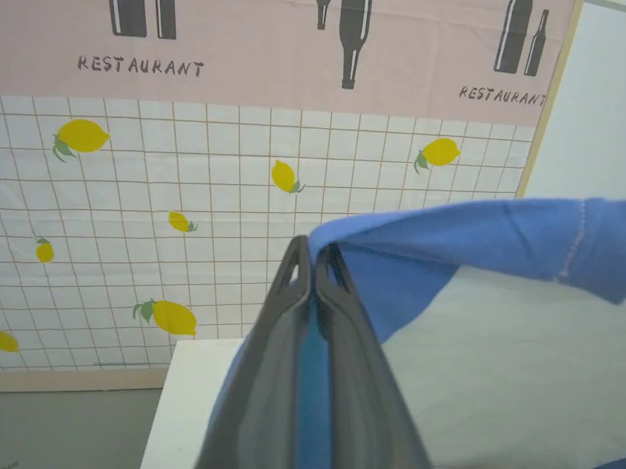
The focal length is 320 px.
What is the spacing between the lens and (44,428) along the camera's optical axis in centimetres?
60.9

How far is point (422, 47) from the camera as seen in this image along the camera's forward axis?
49.8 cm

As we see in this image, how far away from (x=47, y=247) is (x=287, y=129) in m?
0.462

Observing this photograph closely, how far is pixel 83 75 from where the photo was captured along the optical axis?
16.81 inches

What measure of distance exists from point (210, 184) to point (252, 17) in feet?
0.843

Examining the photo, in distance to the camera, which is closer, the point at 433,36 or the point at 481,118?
the point at 433,36

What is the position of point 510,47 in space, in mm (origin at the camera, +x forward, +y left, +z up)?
(521, -325, 309)

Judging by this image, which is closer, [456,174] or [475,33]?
[475,33]

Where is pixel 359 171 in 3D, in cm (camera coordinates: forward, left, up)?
(57.1, -8.2, 11.2)

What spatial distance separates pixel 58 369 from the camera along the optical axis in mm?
644

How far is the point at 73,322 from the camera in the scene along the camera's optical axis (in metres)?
0.600

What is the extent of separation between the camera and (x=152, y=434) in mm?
491

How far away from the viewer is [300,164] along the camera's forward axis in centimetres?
54.5

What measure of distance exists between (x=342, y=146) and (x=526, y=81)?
341 millimetres

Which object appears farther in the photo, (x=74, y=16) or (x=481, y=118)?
(x=481, y=118)

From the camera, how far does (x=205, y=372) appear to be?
0.607m

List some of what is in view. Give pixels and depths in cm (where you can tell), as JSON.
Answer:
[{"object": "shirt", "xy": [469, 238]}, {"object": "backdrop", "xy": [77, 195], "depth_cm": 50.0}]

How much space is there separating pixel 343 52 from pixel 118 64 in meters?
0.330
